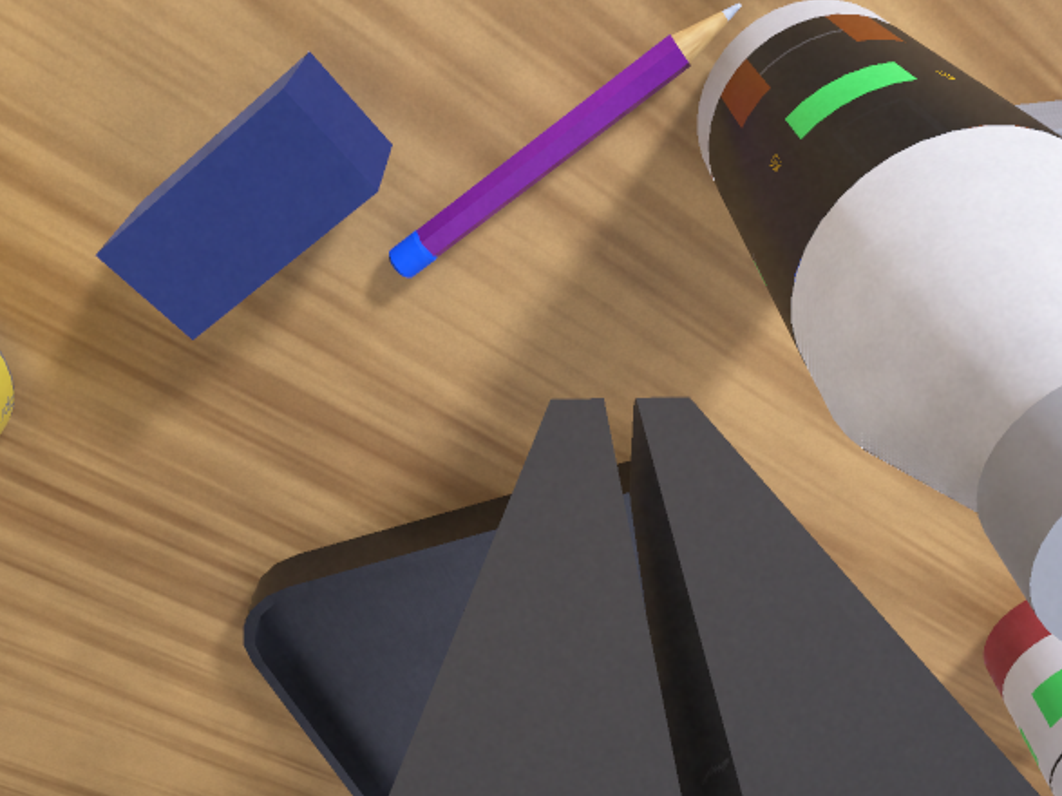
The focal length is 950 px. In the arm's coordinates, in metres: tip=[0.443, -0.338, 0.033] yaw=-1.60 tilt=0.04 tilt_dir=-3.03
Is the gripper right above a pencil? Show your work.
Pencil: at (556, 143)
Going straight down, the gripper lands at: (561, 103)
Error right in the picture: about -0.002 m
Error up in the picture: about -0.006 m
Picture right, in the arm's axes = (cos(yaw), sin(yaw)) = (cos(-1.60), sin(-1.60)) = (-0.029, -1.000)
Picture up, in the arm's axes = (-sin(yaw), cos(yaw)) = (1.000, -0.029)
Move = error right * picture right + error up * picture up = -0.002 * (-0.029, -1.000) + (-0.006) * (1.000, -0.029) = (-0.006, 0.002) m
New position = tip + move = (0.443, -0.338) + (-0.006, 0.002) = (0.437, -0.336) m
Distance to move = sqrt((-0.006)^2 + 0.002^2) = 0.006 m
Lined up (within 0.02 m)? 0.006 < 0.02, so yes
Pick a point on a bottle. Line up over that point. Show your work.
Bottle: at (938, 283)
Going straight down, the gripper lands at: (561, 103)
Error right in the picture: about 0.040 m
Error up in the picture: about 0.011 m, ignoring height (the point only appears below the landing spot because of the viewpoint)
Picture right, in the arm's axes = (cos(yaw), sin(yaw)) = (cos(-1.60), sin(-1.60)) = (-0.029, -1.000)
Picture up, in the arm's axes = (-sin(yaw), cos(yaw)) = (1.000, -0.029)
Move = error right * picture right + error up * picture up = 0.040 * (-0.029, -1.000) + 0.011 * (1.000, -0.029) = (0.010, -0.040) m
New position = tip + move = (0.443, -0.338) + (0.010, -0.040) = (0.453, -0.378) m
Distance to move = sqrt(0.010^2 + (-0.040)^2) = 0.041 m
Lined up already (within 0.02 m)? 0.041 >= 0.02, so no
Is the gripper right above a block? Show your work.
Block: at (250, 199)
Going straight down, the gripper lands at: (561, 103)
Error right in the picture: about -0.064 m
Error up in the picture: about -0.010 m
Picture right, in the arm's axes = (cos(yaw), sin(yaw)) = (cos(-1.60), sin(-1.60)) = (-0.029, -1.000)
Picture up, in the arm's axes = (-sin(yaw), cos(yaw)) = (1.000, -0.029)
Move = error right * picture right + error up * picture up = -0.064 * (-0.029, -1.000) + (-0.010) * (1.000, -0.029) = (-0.008, 0.064) m
New position = tip + move = (0.443, -0.338) + (-0.008, 0.064) = (0.435, -0.274) m
Distance to move = sqrt((-0.008)^2 + 0.064^2) = 0.064 m
Lined up (within 0.02 m)? 0.064 >= 0.02, so no
